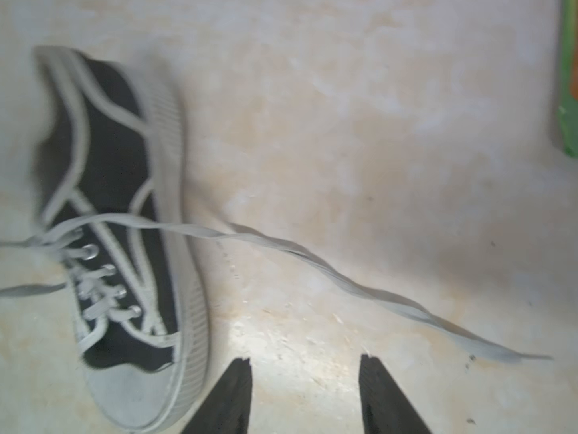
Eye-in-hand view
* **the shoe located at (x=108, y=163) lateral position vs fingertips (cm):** left by 12
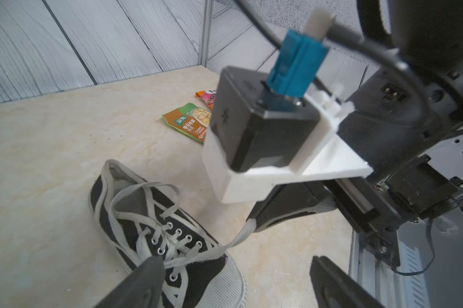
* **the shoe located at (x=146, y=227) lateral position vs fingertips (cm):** left by 9
